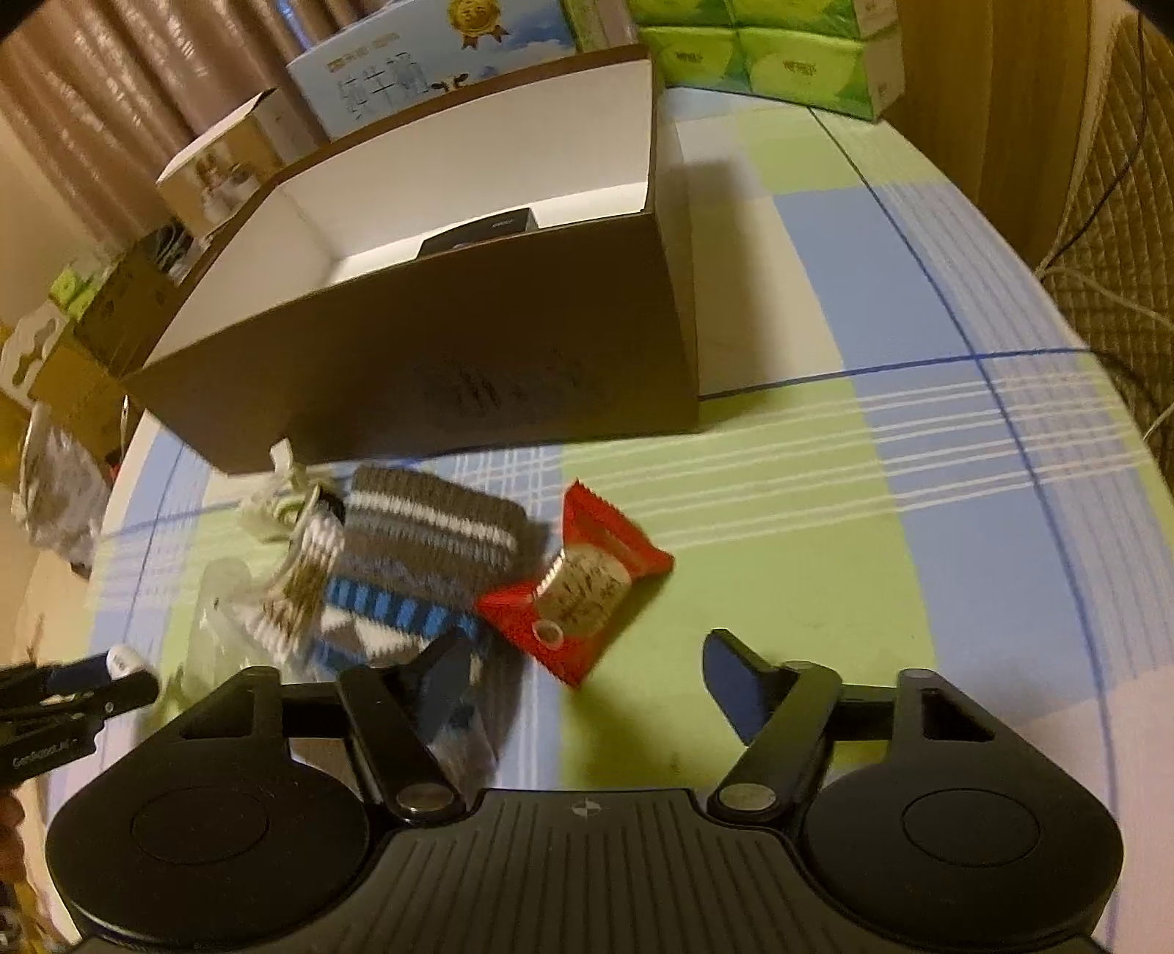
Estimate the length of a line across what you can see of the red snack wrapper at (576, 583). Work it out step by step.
Physical size ~ 6.8 cm
Endpoints: (522, 651), (628, 518)
Size in the image = sqrt((628 - 522)**2 + (651 - 518)**2) = 170 px
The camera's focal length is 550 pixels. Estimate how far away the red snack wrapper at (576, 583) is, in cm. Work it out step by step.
Depth = focal length * physical size / size in the image = 550 * 6.8 / 170 = 22.0 cm
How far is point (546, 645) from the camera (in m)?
0.201
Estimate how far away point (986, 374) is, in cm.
21.7
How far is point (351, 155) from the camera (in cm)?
34.7
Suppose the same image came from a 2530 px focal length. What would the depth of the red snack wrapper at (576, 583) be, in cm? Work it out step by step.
Depth = focal length * physical size / size in the image = 2530 * 6.8 / 170 = 101.2 cm
